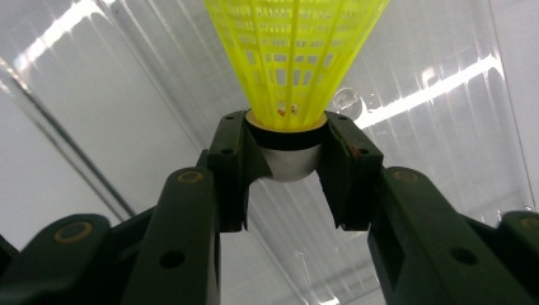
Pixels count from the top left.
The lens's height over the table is 135 mm.
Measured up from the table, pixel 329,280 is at 0 mm.
